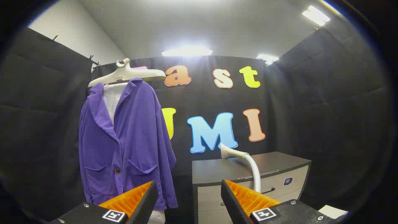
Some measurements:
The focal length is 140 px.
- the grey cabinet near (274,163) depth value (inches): 19
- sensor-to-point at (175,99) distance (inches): 41
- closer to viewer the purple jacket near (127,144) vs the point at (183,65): purple jacket near (127,144)
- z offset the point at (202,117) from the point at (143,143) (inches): 23
